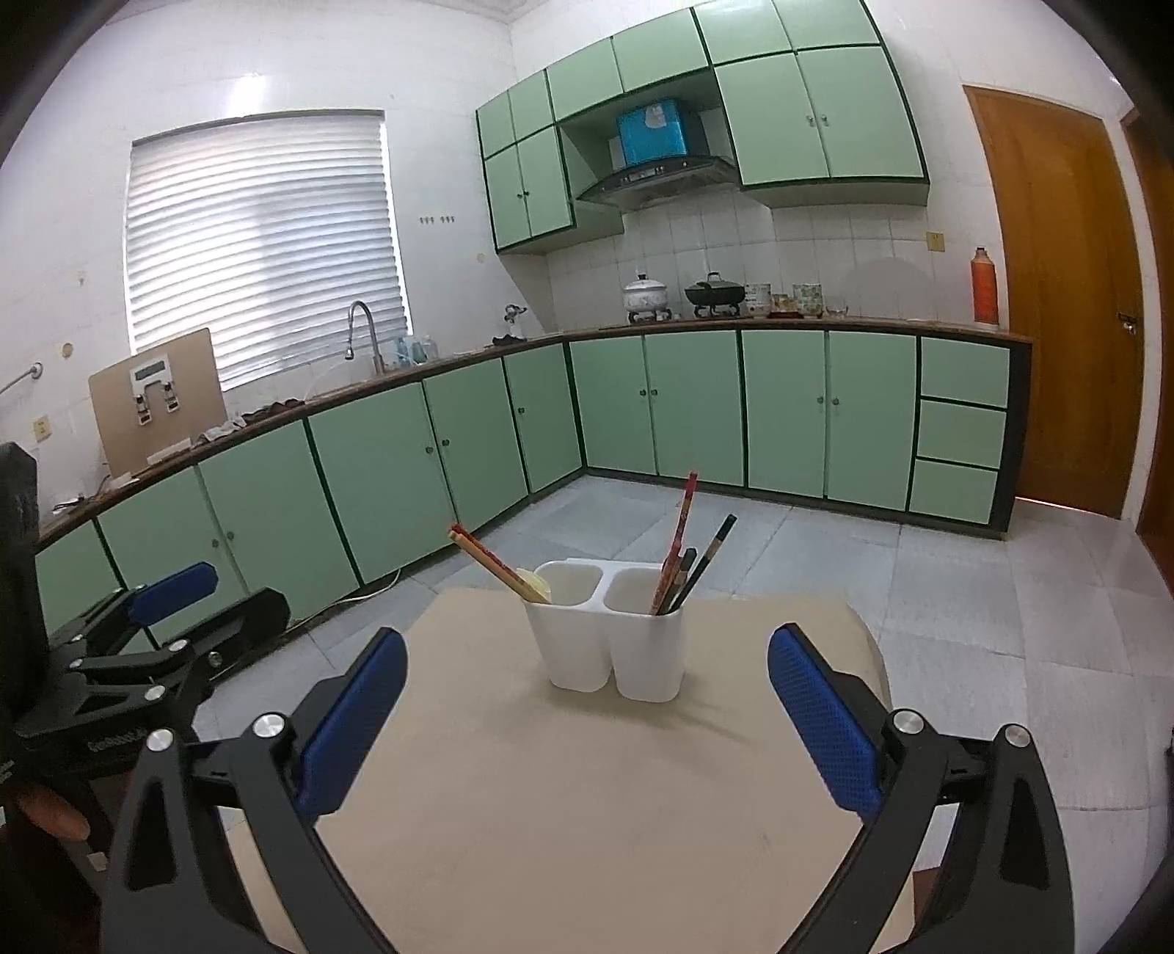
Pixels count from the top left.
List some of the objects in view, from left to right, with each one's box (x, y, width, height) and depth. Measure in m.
green cabinet: [197, 422, 161, 198], 1.264 m
green cabinet: [310, 382, 145, 201], 1.593 m
green cabinet: [424, 360, 103, 171], 1.854 m
green cabinet: [504, 344, 78, 148], 2.187 m
green cabinet: [570, 336, 87, 138], 2.195 m
green cabinet: [644, 330, 100, 156], 1.901 m
green cabinet: [743, 329, 84, 169], 1.674 m
green cabinet: [826, 331, 90, 179], 1.389 m

